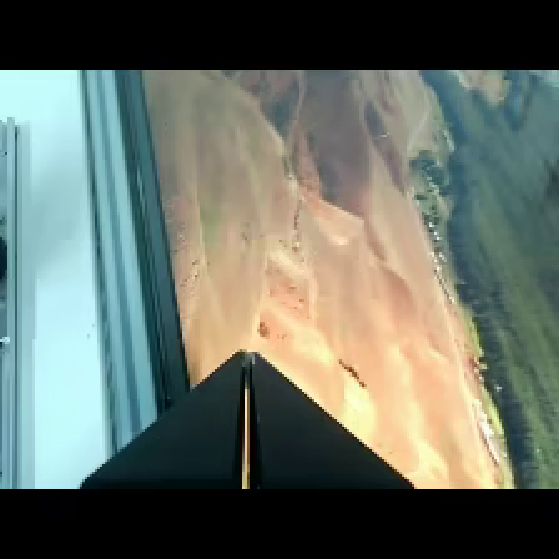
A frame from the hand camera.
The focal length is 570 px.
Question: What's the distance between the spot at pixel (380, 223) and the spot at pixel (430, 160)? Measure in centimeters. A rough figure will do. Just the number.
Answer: 8

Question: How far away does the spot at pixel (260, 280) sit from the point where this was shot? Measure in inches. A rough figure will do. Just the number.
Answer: 20

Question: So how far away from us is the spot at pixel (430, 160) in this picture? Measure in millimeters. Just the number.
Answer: 530

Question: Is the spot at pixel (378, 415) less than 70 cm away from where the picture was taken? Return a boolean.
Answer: true

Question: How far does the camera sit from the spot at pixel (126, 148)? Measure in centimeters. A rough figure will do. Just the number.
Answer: 63

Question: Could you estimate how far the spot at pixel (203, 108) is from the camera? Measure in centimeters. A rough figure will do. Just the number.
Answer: 63

